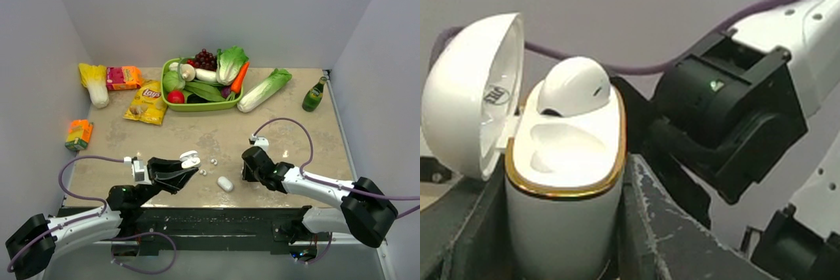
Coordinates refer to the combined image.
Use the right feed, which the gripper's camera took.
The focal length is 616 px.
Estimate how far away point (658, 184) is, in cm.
12.0
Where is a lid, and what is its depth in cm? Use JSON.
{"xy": [472, 100], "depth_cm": 11.0}
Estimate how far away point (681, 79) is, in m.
0.373
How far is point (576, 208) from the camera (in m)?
0.108
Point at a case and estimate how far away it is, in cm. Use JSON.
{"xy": [560, 224], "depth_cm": 10.9}
